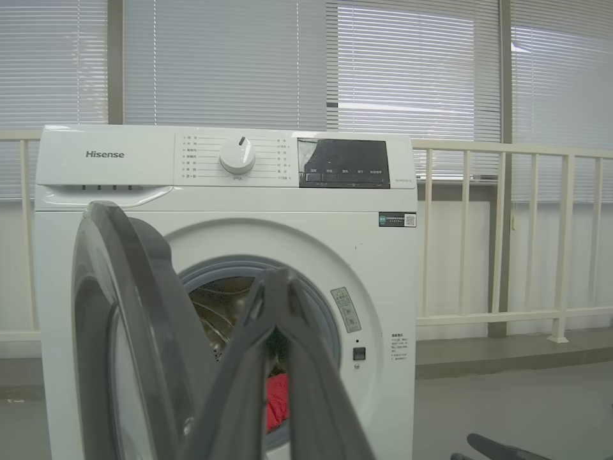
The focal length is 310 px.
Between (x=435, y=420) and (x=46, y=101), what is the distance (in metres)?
1.98

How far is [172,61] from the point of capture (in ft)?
4.43

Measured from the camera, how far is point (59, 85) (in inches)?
49.26

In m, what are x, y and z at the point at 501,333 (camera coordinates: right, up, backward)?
(1.051, -0.557, -1.685)

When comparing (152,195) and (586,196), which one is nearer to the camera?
(152,195)

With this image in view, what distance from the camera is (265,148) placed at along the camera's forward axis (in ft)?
1.57

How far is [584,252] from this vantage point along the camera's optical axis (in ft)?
5.34

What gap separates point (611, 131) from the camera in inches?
65.76

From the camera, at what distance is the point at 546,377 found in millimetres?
1327

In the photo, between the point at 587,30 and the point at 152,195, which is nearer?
the point at 152,195

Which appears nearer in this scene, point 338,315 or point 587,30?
point 338,315

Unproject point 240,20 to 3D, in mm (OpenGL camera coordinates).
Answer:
(-293, 937, -1395)

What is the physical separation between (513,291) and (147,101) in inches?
78.48

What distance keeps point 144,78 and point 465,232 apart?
1.63 meters

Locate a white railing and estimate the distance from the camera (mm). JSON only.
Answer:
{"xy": [516, 153], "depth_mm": 1492}

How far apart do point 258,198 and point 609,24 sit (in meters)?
2.28

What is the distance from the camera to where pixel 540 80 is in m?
1.60

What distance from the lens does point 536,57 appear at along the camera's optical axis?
160.0 cm
